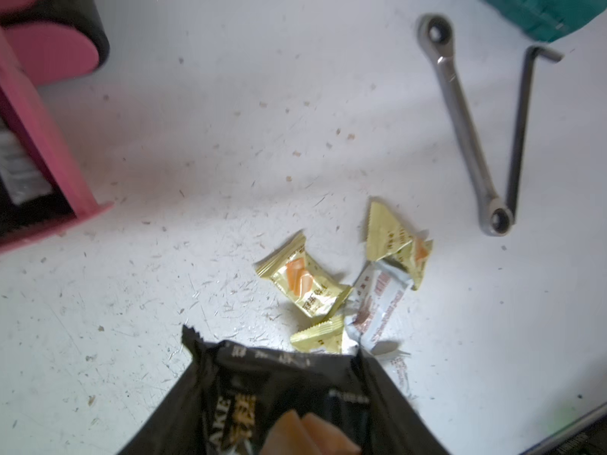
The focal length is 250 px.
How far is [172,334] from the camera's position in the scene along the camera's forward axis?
0.706 ft

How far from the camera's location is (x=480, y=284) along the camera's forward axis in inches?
11.67

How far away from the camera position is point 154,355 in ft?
0.694

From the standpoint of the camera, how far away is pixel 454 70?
0.281m

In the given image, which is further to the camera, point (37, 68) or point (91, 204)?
point (37, 68)

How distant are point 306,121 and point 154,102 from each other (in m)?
0.138

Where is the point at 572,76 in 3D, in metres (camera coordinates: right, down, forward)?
(0.324, -0.172, 0.331)

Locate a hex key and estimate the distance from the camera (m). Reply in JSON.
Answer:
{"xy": [521, 130], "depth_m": 0.306}

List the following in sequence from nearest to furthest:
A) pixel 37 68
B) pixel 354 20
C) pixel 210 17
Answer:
pixel 37 68 → pixel 210 17 → pixel 354 20

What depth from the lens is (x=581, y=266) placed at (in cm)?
33.3

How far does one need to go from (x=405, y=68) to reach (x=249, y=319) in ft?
0.945

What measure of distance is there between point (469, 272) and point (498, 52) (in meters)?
0.238

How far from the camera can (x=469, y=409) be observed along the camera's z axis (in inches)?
11.47

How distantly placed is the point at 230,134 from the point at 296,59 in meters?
0.096

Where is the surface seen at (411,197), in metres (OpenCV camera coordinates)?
(0.112, -0.029, 0.276)

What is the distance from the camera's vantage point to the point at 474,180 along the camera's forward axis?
11.56 inches

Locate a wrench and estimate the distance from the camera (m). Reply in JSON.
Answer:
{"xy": [465, 130], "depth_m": 0.286}

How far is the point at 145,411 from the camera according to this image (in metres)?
0.209

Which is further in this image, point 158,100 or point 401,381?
point 401,381

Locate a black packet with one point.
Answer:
(277, 397)
